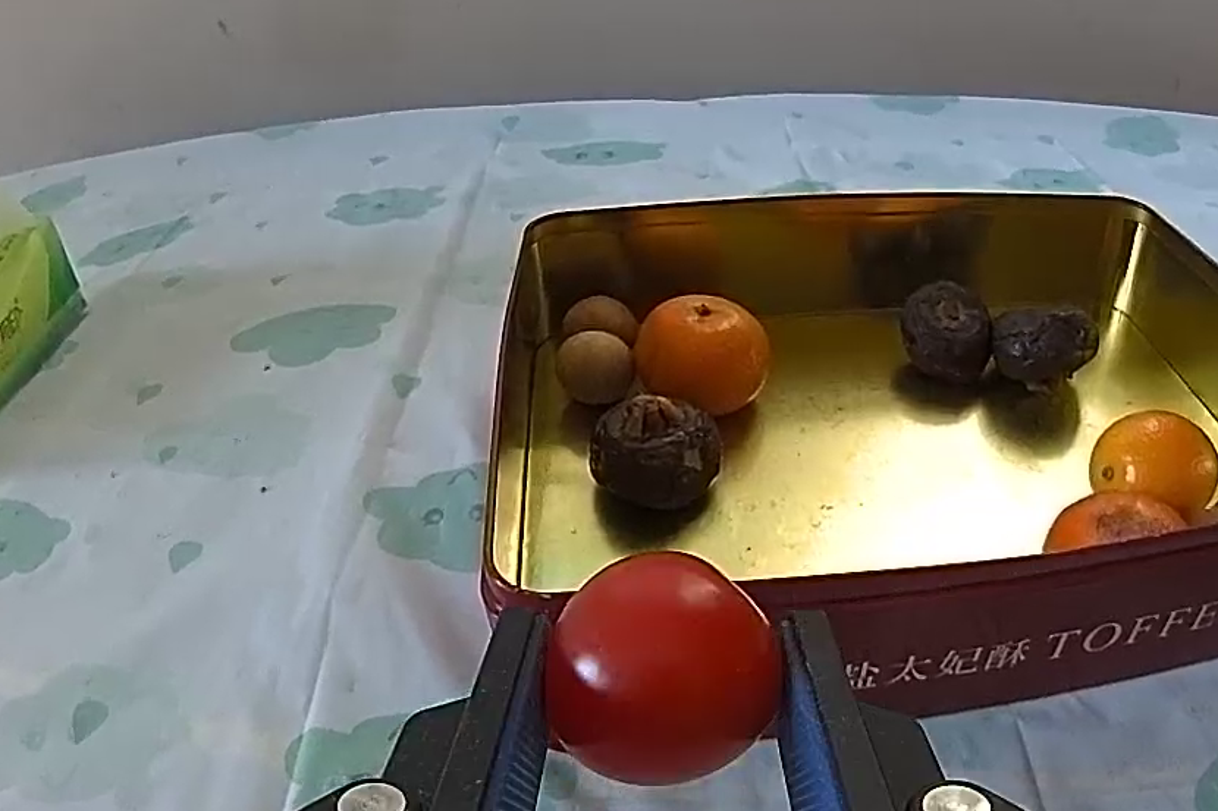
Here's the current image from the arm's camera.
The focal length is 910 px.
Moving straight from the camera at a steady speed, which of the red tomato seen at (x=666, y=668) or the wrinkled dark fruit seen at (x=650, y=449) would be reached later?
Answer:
the wrinkled dark fruit
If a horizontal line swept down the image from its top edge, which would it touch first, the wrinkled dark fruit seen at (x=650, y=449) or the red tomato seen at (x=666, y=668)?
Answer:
the wrinkled dark fruit
